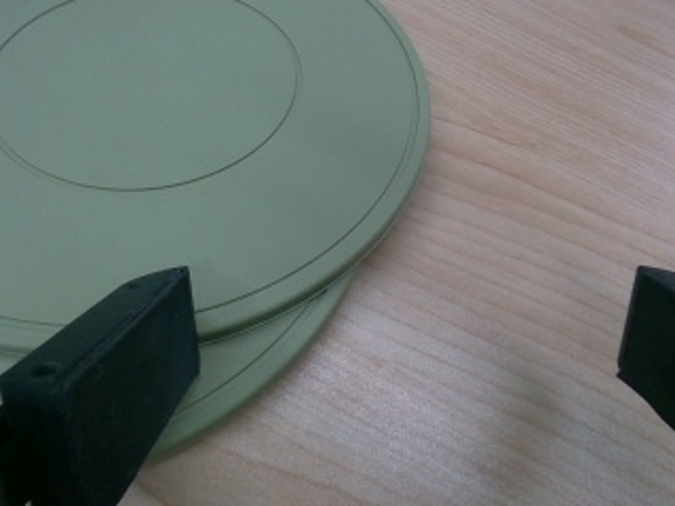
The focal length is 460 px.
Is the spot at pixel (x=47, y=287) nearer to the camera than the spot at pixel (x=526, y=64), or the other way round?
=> the spot at pixel (x=47, y=287)
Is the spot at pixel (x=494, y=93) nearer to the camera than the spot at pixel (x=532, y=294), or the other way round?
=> the spot at pixel (x=532, y=294)
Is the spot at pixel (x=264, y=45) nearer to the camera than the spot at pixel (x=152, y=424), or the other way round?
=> the spot at pixel (x=152, y=424)
